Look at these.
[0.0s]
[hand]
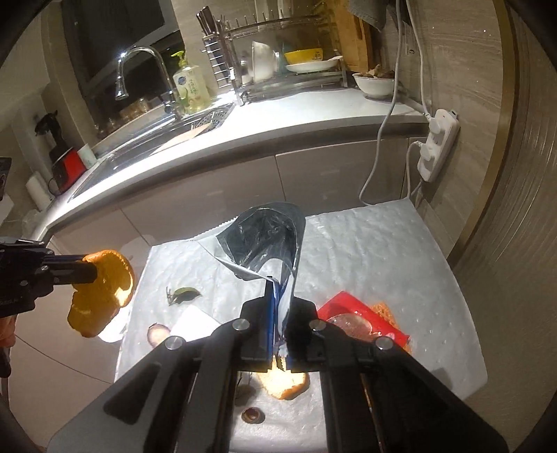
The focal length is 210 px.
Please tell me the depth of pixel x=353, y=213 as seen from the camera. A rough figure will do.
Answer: 0.39 m
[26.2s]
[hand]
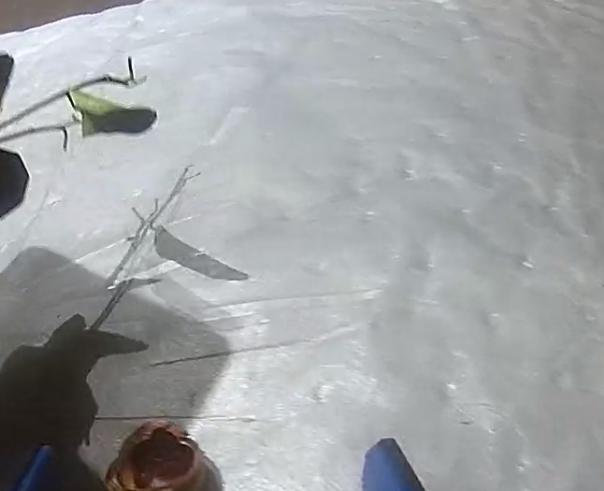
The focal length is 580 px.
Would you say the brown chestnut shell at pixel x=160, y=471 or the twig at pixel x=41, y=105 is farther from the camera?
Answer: The twig
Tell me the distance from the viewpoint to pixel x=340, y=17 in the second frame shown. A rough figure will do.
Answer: 0.31 m
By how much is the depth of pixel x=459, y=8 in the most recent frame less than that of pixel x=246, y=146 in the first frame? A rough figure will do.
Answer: 0.08 m
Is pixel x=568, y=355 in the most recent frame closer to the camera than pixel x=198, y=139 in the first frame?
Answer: Yes
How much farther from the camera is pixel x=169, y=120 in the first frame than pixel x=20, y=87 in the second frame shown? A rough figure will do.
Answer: 0.50 m
